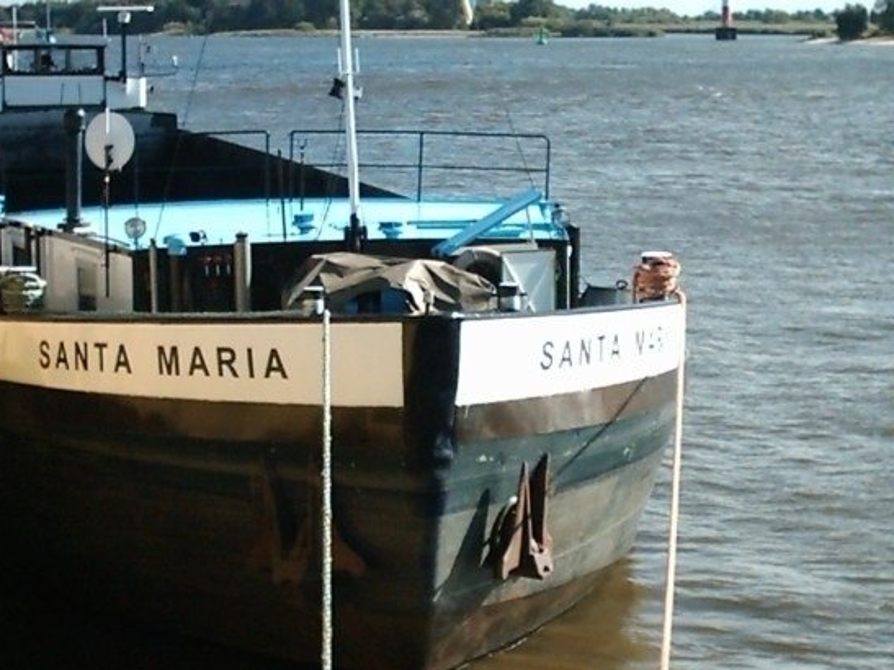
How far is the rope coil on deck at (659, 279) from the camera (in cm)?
1120.3
